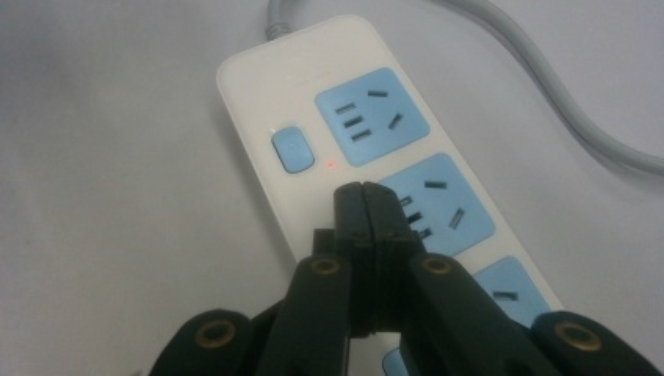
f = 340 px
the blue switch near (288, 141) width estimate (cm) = 1.1
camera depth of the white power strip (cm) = 12.8
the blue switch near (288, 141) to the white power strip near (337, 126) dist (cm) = 1.9
